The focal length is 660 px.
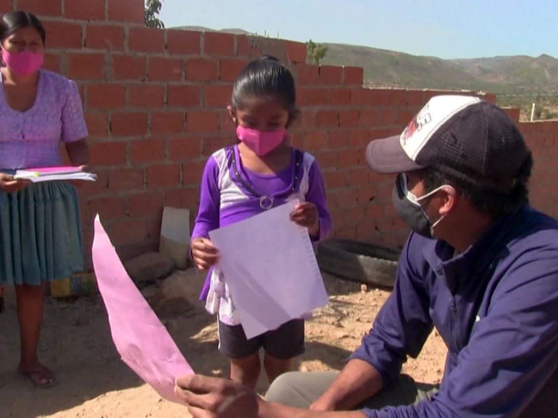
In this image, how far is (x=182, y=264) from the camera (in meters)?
4.60

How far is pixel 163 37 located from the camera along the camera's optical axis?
14.3 ft

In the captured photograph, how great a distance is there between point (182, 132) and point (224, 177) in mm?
2028

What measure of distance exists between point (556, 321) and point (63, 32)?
337 cm

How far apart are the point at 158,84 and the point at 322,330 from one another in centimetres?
194

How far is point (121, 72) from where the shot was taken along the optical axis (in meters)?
4.19

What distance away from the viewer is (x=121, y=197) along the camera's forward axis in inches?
170

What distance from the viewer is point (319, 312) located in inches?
174

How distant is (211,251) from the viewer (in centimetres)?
239

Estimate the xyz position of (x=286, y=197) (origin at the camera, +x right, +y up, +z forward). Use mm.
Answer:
(31, 45, 2610)

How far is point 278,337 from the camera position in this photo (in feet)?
8.97

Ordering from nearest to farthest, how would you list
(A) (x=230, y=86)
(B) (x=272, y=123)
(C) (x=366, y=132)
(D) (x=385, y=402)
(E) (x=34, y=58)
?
(D) (x=385, y=402) < (B) (x=272, y=123) < (E) (x=34, y=58) < (A) (x=230, y=86) < (C) (x=366, y=132)

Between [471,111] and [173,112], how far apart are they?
3152mm

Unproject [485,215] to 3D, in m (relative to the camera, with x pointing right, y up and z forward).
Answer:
(0.52, -0.02, 1.67)

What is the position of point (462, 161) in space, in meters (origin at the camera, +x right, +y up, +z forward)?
(0.44, 0.11, 1.57)

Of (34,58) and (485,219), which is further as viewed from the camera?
(34,58)

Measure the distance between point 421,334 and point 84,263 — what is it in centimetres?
282

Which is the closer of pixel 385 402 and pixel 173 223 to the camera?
pixel 385 402

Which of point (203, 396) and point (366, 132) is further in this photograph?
point (366, 132)

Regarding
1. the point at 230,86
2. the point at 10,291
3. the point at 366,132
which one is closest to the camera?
the point at 10,291

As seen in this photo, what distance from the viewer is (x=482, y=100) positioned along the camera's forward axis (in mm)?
1666

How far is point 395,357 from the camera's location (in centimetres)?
212

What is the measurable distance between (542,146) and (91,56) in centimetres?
575
